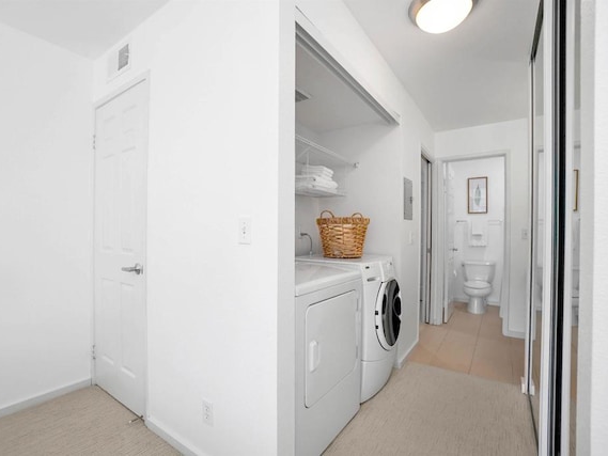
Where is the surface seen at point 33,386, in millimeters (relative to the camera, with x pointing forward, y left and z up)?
(1947, 1806, -1055)

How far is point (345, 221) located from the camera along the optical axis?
2.28 m

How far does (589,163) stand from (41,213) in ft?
9.00

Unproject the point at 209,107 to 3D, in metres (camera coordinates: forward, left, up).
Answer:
(1.45, 0.46, 0.59)

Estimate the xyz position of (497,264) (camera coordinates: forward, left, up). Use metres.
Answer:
(4.75, -2.96, -0.56)

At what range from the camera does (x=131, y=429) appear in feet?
5.62

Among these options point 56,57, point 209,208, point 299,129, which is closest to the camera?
point 209,208

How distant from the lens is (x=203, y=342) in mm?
1460

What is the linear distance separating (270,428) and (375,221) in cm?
187

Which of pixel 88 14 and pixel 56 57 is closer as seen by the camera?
pixel 88 14

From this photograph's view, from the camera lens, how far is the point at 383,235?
8.69ft

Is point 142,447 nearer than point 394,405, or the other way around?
point 142,447

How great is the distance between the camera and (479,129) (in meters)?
3.71

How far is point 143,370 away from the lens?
5.82 ft

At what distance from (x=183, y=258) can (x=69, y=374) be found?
1484 millimetres

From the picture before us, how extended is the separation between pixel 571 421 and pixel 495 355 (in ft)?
7.61

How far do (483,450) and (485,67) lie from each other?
104 inches

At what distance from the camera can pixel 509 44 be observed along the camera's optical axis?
214cm

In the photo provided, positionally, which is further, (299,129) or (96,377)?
(299,129)

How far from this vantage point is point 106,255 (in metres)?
2.10

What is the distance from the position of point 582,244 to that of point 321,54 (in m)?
1.39

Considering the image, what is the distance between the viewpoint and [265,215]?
48.9 inches

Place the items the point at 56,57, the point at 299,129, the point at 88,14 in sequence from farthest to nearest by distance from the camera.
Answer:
1. the point at 299,129
2. the point at 56,57
3. the point at 88,14
